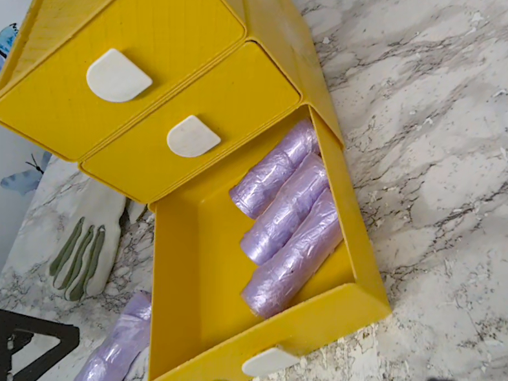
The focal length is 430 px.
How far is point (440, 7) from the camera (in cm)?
44.9
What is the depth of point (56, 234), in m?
0.643
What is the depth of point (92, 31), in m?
0.286
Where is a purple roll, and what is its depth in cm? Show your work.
Position in the image: (287, 271)
Edge pixels: (252, 310), (337, 211)
Apparent size = √((337 − 252)² + (310 − 211)²) = 130 px
True size ≈ 9.8 cm
Depth = focal length × true size ÷ apparent size = 430 × 9.8 ÷ 130 = 32.4 cm
